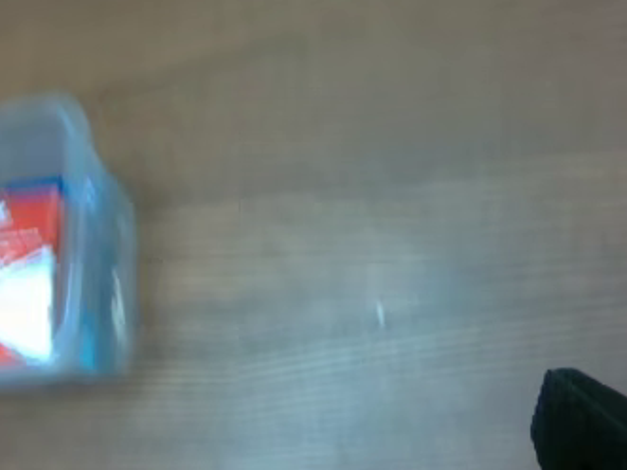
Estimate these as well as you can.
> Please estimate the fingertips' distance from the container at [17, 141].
~275 millimetres.
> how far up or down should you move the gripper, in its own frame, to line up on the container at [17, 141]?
Down by 51 millimetres.
